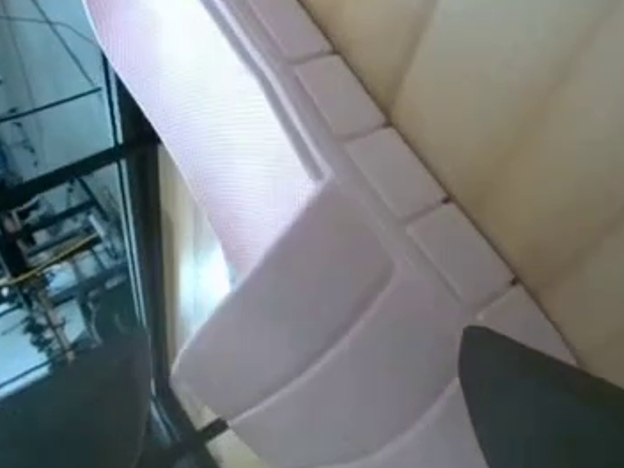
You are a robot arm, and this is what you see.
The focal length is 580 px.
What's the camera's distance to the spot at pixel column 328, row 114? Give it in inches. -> 5.4 in.
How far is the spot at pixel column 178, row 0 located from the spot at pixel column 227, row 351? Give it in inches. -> 4.0 in.
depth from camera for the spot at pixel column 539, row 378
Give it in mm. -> 86 mm.
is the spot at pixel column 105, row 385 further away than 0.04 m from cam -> Yes.
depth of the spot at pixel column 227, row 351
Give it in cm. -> 14.1 cm.
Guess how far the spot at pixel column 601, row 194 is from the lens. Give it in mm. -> 112 mm.
